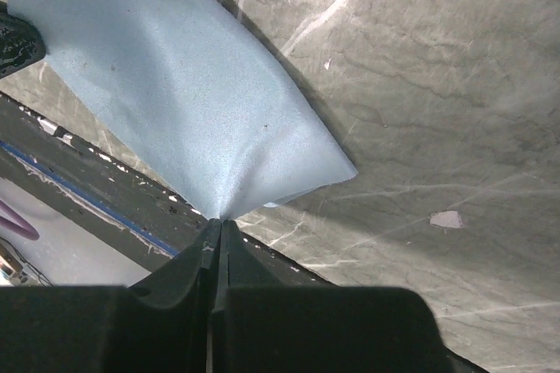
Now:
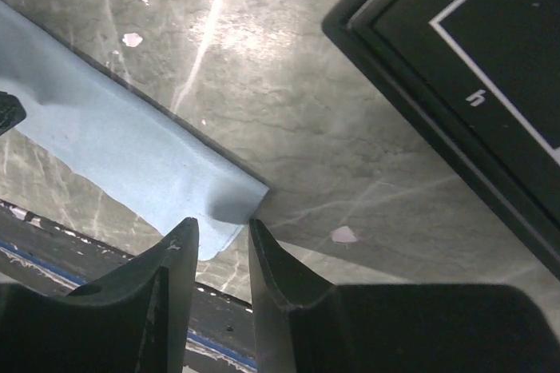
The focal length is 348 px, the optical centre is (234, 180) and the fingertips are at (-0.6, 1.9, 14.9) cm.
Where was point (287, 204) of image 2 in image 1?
[392, 175]
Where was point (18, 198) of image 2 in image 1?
[50, 110]
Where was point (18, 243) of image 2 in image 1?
[39, 156]
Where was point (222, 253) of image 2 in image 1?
[285, 211]
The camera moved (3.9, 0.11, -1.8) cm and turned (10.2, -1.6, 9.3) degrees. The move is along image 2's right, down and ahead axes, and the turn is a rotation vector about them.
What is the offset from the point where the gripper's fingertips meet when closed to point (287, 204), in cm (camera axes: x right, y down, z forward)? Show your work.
Same point in image 1: (392, 175)
Lens distortion: small
With the camera's turn undone = (392, 175) rotated by (-10.2, 1.6, -9.3) degrees = (407, 211)
Disparity in x = 407 - 287 = 120 px
Pixels from centre = 407 - 234 = 173 px
Depth = (focal length * move right - pixels from centre * move ahead) / disparity = (348 * 3.9 - 173 * (-1.8)) / 120 = (1357.2 - (-311.4)) / 120 = 1668.6 / 120 = 13.9 cm
Right of the camera = (x - centre x) * depth / focal length = (287 - 234) * 13.9 / 348 = 2.1 cm
Down from the camera = (y - centre y) * depth / focal length = (204 - 180) * 13.9 / 348 = 1.0 cm
From the fingertips = (right, down, depth) - fingertips = (2.1, 1.0, 13.9) - (-0.6, 1.9, 14.9) = (2.7, -0.9, -1.0) cm
Would closing now pinch that exact spot? maybe
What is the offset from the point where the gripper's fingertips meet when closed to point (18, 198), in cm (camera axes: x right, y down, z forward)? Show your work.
Same point in image 1: (50, 110)
Lens distortion: small
With the camera's turn undone = (50, 110) rotated by (-10.2, 1.6, -9.3) degrees = (61, 202)
Disparity in x = 61 - 18 = 43 px
Pixels from centre = 61 - 234 = -173 px
Depth = (focal length * move right - pixels from centre * move ahead) / disparity = (348 * 3.9 - (-173) * (-1.8)) / 43 = (1357.2 - 311.4) / 43 = 1045.8 / 43 = 24.3 cm
Right of the camera: about -15.2 cm
Down from the camera: about 1.3 cm
From the fingertips = (right, down, depth) - fingertips = (-15.2, 1.3, 24.3) - (-0.6, 1.9, 14.9) = (-14.6, -0.6, 9.4) cm
Would closing now pinch that exact spot? no
